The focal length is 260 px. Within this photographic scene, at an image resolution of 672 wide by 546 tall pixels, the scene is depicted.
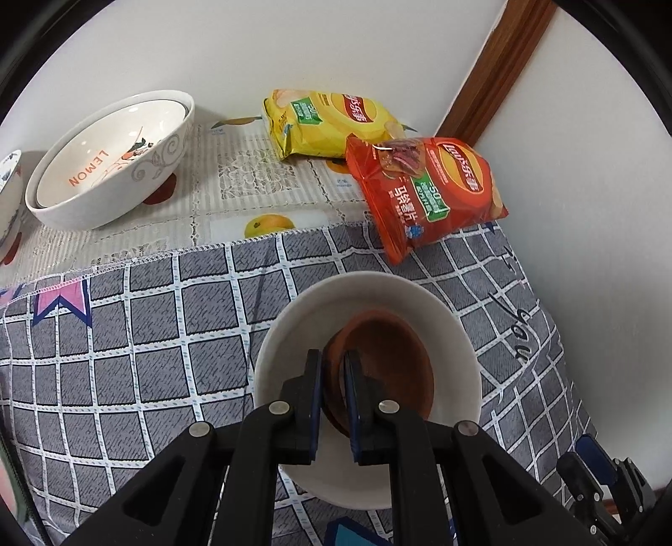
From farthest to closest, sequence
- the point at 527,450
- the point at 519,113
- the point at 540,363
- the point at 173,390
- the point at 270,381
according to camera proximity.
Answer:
the point at 519,113, the point at 540,363, the point at 527,450, the point at 173,390, the point at 270,381

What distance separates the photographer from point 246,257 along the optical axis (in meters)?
0.180

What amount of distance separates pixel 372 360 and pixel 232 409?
9.1cm

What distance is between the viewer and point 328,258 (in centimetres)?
20.0

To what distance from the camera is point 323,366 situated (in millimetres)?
113

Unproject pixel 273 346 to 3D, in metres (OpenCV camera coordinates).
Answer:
(-0.026, 0.024, 0.111)

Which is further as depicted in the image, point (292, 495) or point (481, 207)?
point (481, 207)

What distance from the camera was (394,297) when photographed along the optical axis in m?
0.144

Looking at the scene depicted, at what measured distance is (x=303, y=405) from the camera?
8.2 centimetres

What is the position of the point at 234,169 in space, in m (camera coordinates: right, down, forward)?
(-0.099, -0.124, 0.228)

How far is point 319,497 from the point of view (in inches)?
3.25

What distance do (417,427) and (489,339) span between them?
18.2cm

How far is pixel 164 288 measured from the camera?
0.513 feet

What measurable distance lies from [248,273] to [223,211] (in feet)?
0.223

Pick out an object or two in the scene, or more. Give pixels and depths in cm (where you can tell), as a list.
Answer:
- blue-patterned bowl (9, 189)
- small brown bowl (391, 366): 13.8 cm
- yellow chip bag (328, 122): 22.3 cm
- red chip bag (429, 189): 19.9 cm
- white bowl (441, 311): 14.1 cm

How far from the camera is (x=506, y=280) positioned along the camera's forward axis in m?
0.240

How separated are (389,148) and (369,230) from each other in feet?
0.249

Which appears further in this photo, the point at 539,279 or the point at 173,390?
the point at 539,279
